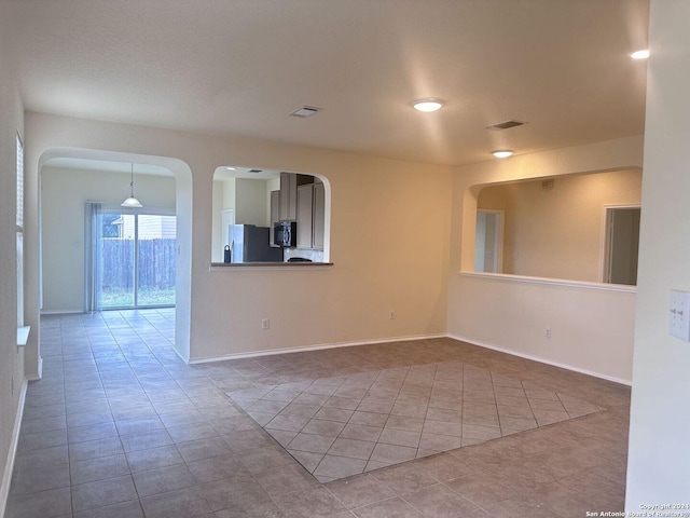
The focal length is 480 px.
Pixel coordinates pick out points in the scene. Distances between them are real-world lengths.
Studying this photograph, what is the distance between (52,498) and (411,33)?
116 inches

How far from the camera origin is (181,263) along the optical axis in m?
5.32

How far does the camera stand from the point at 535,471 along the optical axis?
2.78 metres

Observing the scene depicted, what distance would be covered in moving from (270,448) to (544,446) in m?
1.79

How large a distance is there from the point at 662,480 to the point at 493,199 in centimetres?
682

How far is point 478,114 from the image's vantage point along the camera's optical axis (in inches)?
152

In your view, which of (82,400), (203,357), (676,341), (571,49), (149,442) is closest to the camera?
(676,341)

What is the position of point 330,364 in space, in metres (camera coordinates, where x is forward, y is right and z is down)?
(5.02, -0.15, 1.11)

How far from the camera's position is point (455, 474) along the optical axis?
2.72 m

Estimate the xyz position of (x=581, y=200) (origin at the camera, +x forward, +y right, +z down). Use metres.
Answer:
(6.68, 3.33, -0.83)

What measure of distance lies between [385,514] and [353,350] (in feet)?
11.2

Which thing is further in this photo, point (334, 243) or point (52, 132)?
point (334, 243)

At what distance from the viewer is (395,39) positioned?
2.46 meters

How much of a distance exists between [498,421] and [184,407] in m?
2.39

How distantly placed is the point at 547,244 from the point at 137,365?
19.1 feet

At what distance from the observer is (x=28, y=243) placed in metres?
4.14

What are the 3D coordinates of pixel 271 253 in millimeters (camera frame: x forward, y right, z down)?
(8445, -1313, -105)

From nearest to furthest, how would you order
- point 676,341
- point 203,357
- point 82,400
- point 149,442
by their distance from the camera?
point 676,341 → point 149,442 → point 82,400 → point 203,357

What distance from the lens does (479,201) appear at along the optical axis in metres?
7.62

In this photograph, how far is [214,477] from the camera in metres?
2.62

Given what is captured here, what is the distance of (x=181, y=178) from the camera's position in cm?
529

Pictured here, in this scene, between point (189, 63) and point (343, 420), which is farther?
point (343, 420)

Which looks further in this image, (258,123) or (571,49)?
(258,123)
